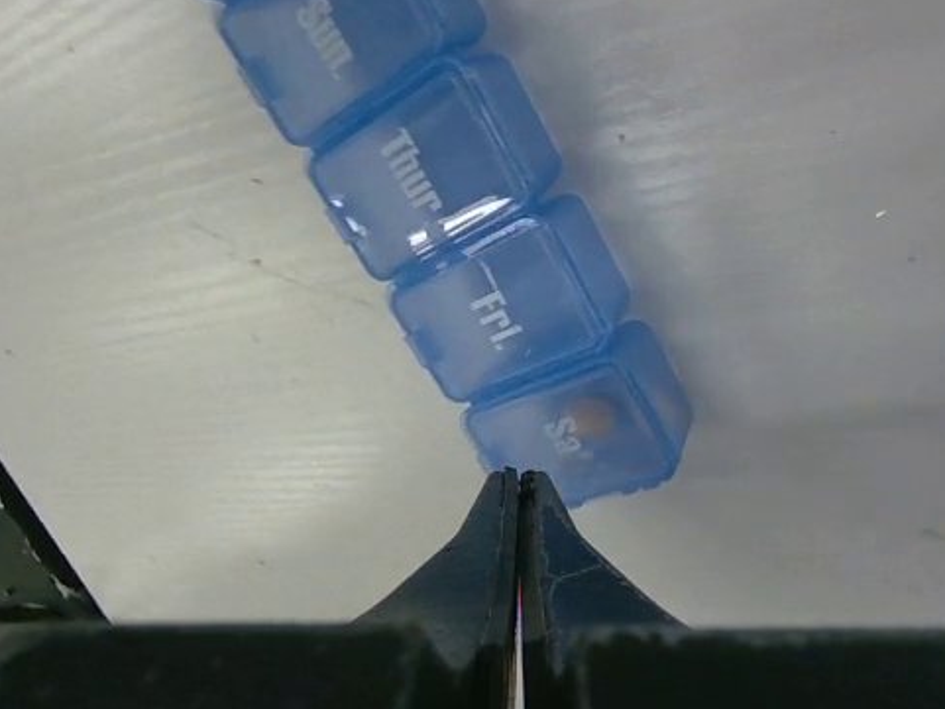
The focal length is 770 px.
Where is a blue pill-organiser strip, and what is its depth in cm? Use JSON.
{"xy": [348, 22], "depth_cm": 12.7}
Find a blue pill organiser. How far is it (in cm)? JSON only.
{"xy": [533, 297], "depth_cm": 14.0}
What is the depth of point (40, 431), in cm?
26.5
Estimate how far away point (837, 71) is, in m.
0.12
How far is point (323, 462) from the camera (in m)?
0.22
